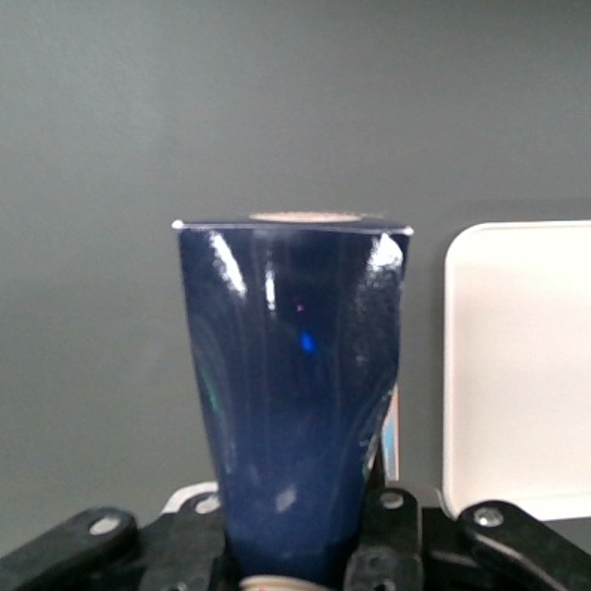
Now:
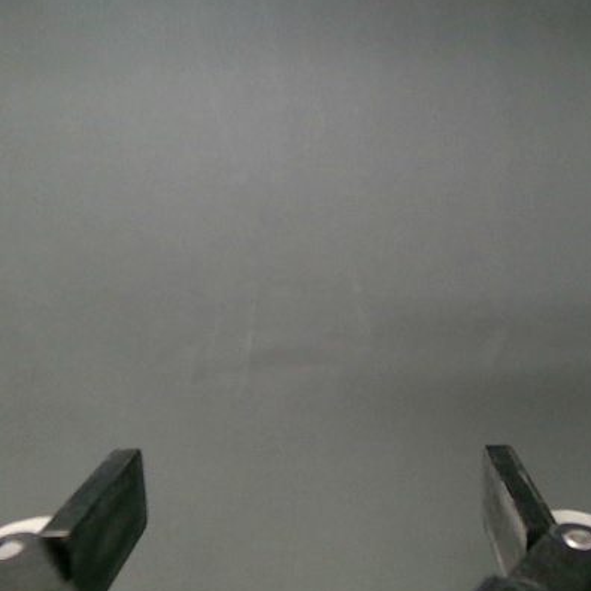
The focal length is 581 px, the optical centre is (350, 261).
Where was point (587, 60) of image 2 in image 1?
[253, 11]
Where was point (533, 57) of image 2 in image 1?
[186, 3]
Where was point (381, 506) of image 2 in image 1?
hidden
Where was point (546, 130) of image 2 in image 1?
[206, 95]
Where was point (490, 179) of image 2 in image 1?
[137, 154]
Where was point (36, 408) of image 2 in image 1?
out of view
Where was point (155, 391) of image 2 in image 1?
out of view
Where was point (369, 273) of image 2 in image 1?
out of view
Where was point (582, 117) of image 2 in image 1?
[250, 81]
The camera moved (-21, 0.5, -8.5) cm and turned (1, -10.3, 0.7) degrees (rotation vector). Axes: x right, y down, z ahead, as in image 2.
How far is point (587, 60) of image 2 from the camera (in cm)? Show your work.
Same point in image 1: (253, 11)
Lens distortion: small
Corrected for the turn = (253, 11) rotated by (-1, 10.3, -0.7) degrees = (356, 27)
Disparity in x = 356 - 587 = -231 px
Pixels from centre = 356 - 350 = 6 px
Depth = (focal length · move right - pixels from centre · move ahead) / disparity = (581 · (-21) - 6 · (-8.5)) / (-231) = (-12201 - (-51)) / (-231) = -12150 / (-231) = 52.6 cm
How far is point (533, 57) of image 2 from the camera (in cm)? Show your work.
Same point in image 1: (186, 3)
Lens distortion: small
Corrected for the turn = (186, 3) rotated by (-1, 10.3, -0.7) degrees = (292, 25)
Disparity in x = 292 - 533 = -241 px
Pixels from centre = 292 - 350 = -58 px
Depth = (focal length · move right - pixels from centre · move ahead) / disparity = (581 · (-21) - (-58) · (-8.5)) / (-241) = (-12201 - 493) / (-241) = -12694 / (-241) = 52.7 cm
